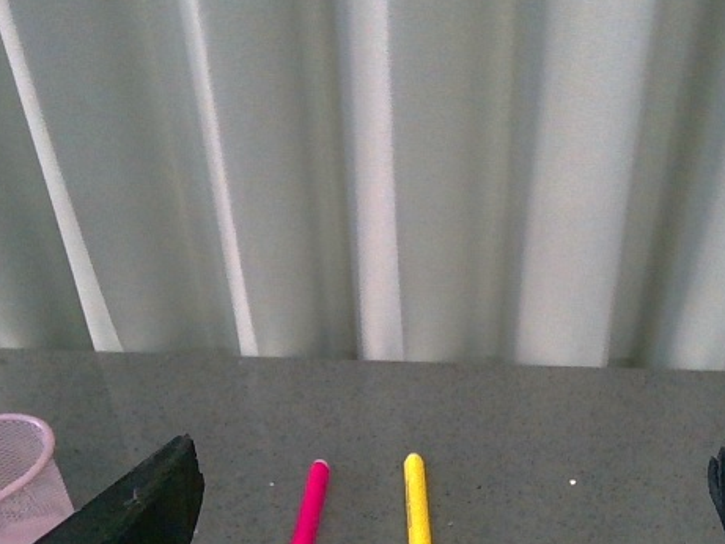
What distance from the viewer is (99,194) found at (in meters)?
0.607

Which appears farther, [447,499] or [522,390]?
[522,390]

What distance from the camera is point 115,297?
0.660m

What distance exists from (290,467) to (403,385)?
0.149 meters

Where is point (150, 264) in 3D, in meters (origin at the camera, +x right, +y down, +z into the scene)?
(-0.219, -0.006, 0.661)

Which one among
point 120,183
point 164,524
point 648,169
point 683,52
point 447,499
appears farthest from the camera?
point 120,183

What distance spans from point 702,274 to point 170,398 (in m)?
0.519

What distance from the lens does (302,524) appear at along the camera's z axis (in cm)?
44.1

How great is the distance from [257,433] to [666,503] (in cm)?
34.0

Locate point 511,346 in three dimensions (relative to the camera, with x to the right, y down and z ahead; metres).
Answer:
(0.157, 0.079, 0.647)

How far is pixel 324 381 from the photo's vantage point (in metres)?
0.620

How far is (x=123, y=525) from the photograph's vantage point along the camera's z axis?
76mm

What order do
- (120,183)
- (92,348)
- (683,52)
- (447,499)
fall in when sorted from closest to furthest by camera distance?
(447,499) → (683,52) → (120,183) → (92,348)

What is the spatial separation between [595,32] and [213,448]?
45.6 cm

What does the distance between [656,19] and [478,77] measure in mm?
140

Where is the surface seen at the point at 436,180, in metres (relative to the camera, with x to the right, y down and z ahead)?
(0.065, -0.080, 0.554)

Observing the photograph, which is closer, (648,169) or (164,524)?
(164,524)

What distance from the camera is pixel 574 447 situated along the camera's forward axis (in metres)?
0.512

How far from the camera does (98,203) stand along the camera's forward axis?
0.610 m

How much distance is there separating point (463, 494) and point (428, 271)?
21.2 centimetres

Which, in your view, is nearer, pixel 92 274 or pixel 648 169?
pixel 648 169

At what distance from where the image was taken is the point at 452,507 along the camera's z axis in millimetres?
458

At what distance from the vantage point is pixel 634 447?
0.508 meters
